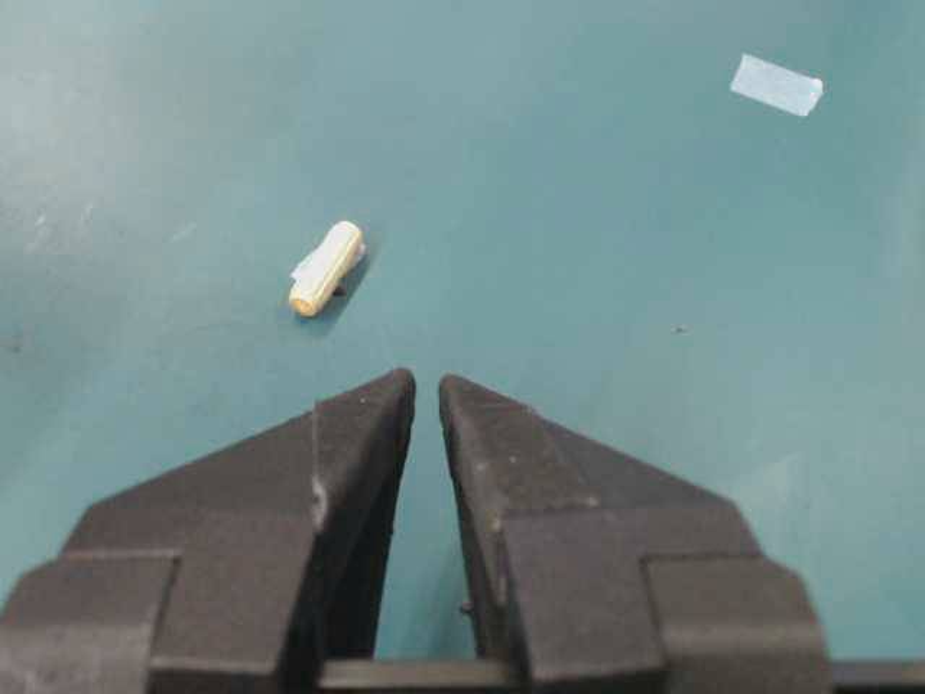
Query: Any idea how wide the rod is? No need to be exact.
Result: 1 cm
